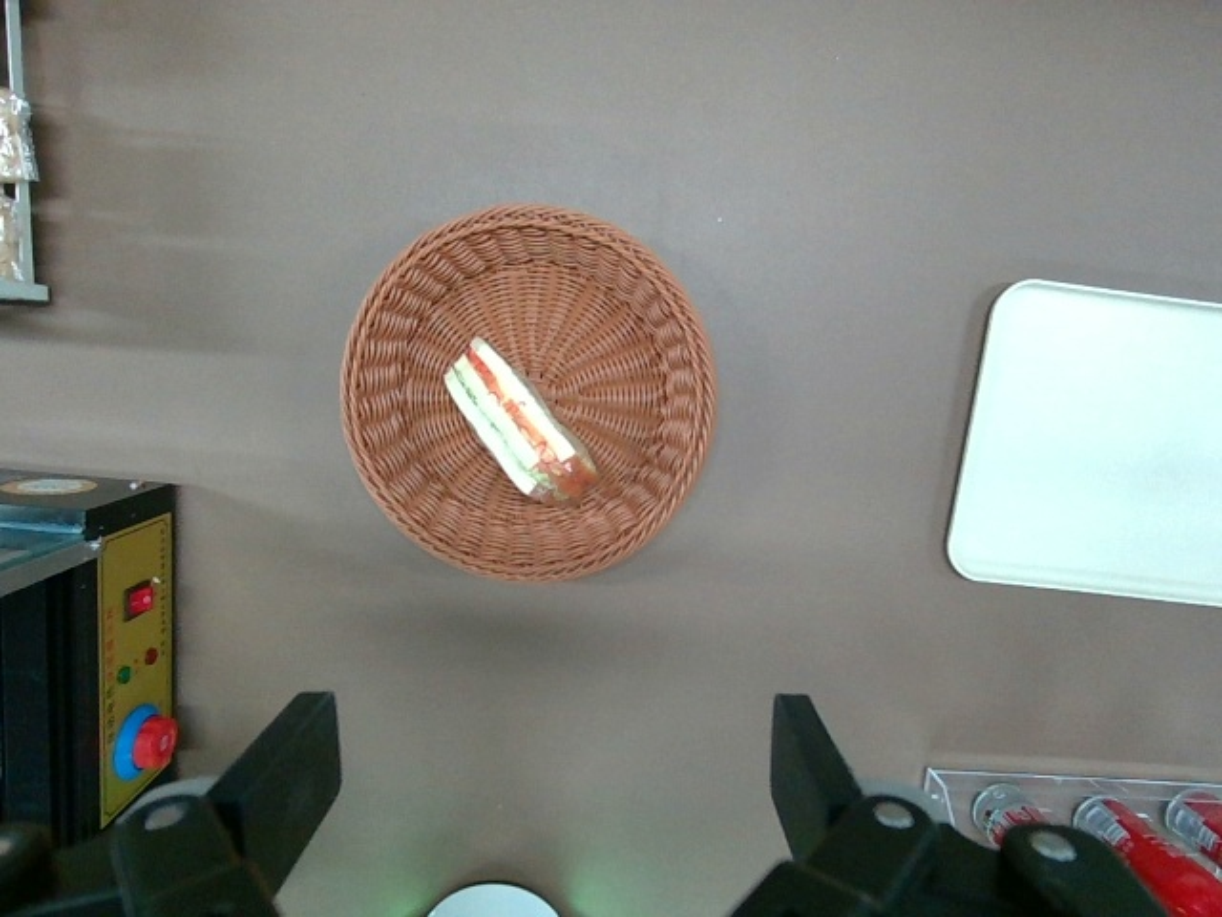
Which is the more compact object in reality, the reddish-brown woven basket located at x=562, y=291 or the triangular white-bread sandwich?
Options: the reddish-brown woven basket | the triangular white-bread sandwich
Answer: the triangular white-bread sandwich
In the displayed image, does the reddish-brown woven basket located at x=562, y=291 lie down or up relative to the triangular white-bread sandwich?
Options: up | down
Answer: up
